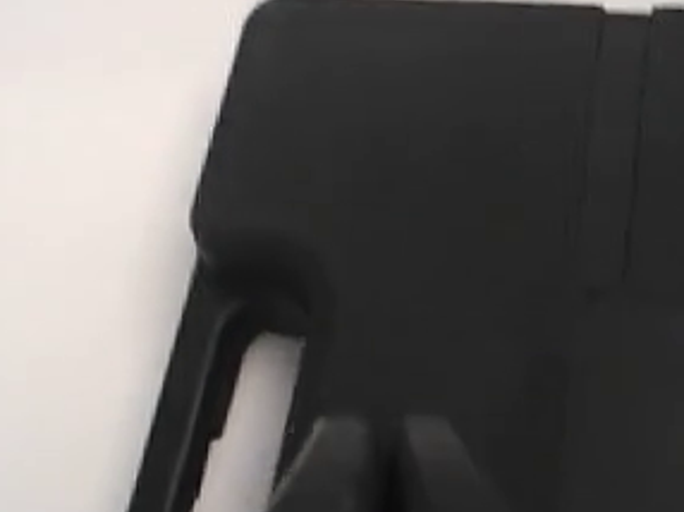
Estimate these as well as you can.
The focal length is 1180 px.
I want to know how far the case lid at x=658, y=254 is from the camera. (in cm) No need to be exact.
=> 28 cm.
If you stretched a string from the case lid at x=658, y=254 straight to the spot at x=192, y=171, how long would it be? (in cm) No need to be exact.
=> 17 cm.
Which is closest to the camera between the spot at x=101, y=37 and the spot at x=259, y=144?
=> The spot at x=259, y=144.
